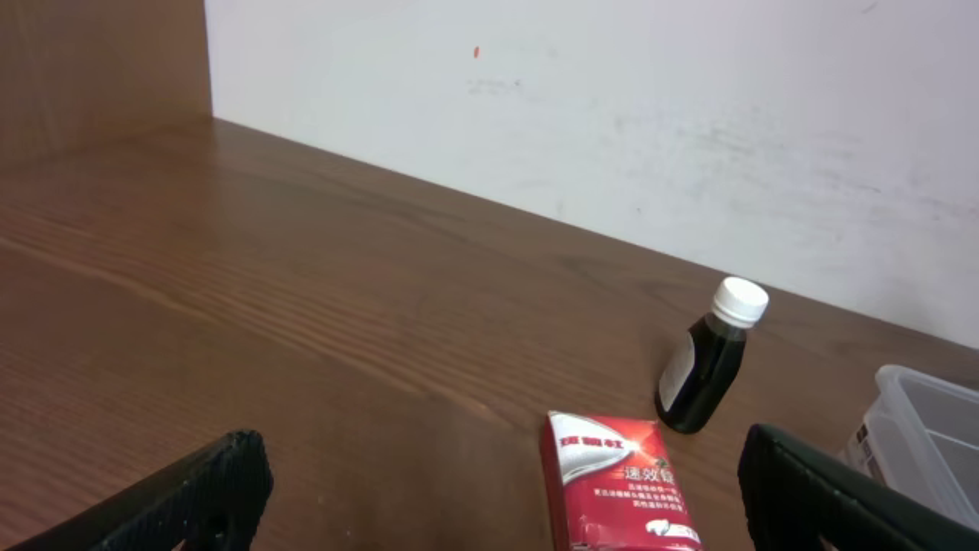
(1) Which side of the photo is the dark bottle at pixel x=705, y=361 not on, right or left?
Solution: Left.
(2) Between saying the dark bottle at pixel x=705, y=361 is on the photo's right and saying it is on the photo's left, which is the mistake, the second or the first?
Solution: The second.
